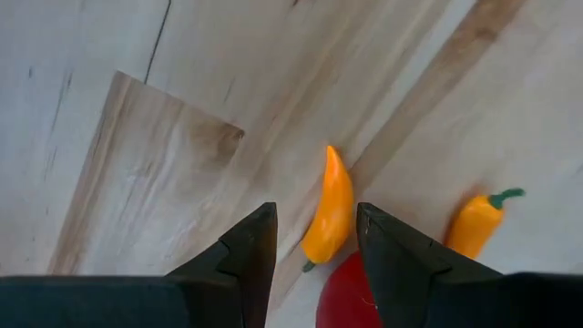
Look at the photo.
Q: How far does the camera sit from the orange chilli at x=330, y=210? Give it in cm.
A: 12.0
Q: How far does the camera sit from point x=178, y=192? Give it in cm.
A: 11.1
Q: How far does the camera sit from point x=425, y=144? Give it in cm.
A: 11.9
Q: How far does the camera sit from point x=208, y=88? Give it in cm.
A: 9.4
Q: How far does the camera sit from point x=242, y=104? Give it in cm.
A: 9.8
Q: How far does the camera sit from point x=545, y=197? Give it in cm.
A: 14.7
